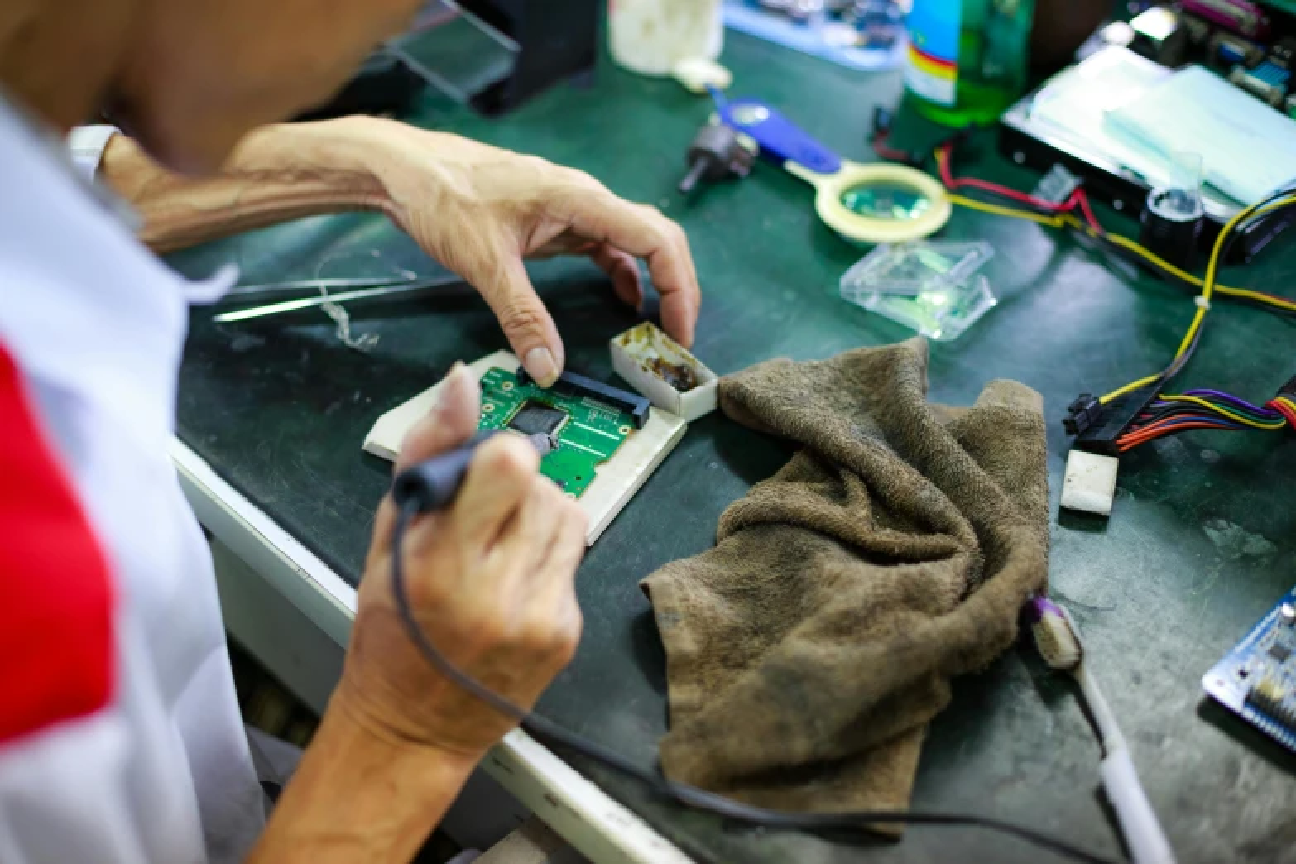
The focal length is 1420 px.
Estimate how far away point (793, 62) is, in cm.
98.4
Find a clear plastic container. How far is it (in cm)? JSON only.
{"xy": [914, 267], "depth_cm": 80.0}
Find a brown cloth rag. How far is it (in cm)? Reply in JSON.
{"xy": [851, 581], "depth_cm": 59.9}
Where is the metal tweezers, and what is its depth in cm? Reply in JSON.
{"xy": [318, 298], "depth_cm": 79.4}
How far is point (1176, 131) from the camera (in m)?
0.815
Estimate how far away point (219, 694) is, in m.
0.619
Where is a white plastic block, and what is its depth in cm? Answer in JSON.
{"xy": [606, 477], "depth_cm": 67.7}
